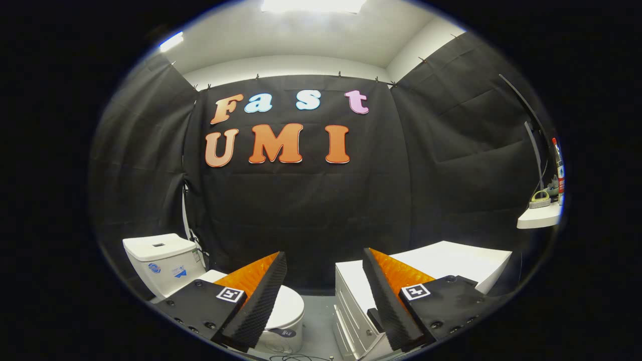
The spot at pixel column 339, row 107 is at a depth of 1.15 m.
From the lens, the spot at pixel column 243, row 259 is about 1.16 m away.
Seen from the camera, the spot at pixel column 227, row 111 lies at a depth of 1.11 m.
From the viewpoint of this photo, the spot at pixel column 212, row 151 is 1.11 m away.
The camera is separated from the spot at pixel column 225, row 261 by 1.19 m.
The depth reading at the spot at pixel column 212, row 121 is 1.11 m.
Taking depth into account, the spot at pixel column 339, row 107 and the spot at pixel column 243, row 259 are 1.65 m apart.
